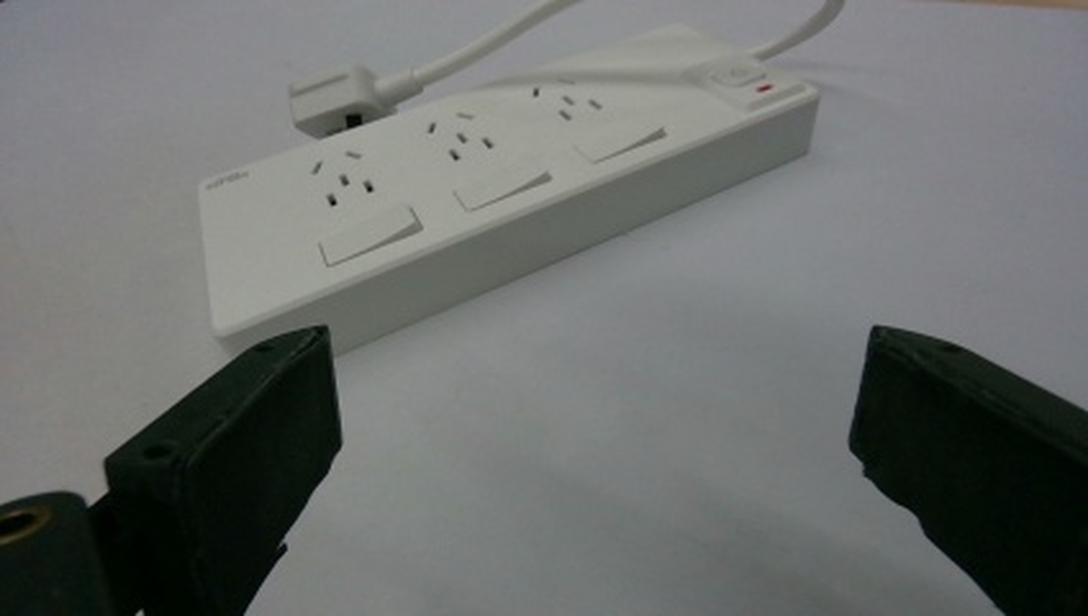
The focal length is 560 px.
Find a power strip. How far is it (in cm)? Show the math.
Location: (368, 227)
Opposite edges: (208, 288), (805, 82)
Span in pixels = √((805 − 208)² + (288 − 82)²) = 632 px
True span ≈ 20.7 cm
Distance = focal length × true span ÷ span in pixels = 560 × 20.7 ÷ 632 = 18.3 cm
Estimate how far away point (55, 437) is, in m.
0.158
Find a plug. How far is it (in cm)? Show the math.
Location: (342, 96)
Opposite edges: (294, 114), (411, 75)
Span in pixels = √((411 − 294)² + (114 − 75)²) = 123 px
True span ≈ 4.9 cm
Distance = focal length × true span ÷ span in pixels = 560 × 4.9 ÷ 123 = 22.3 cm
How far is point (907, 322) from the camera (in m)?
0.155
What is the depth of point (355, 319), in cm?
16.3
